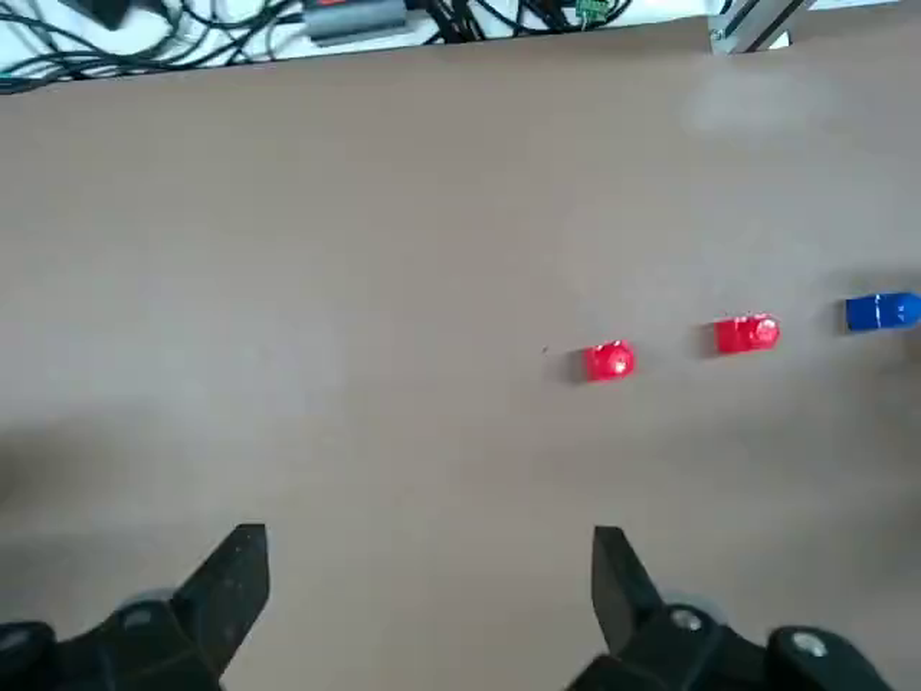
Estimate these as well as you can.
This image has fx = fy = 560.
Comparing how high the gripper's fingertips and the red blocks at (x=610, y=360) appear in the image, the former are lower.
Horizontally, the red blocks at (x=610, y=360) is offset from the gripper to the right.
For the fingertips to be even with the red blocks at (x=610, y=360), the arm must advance 32.4 cm.
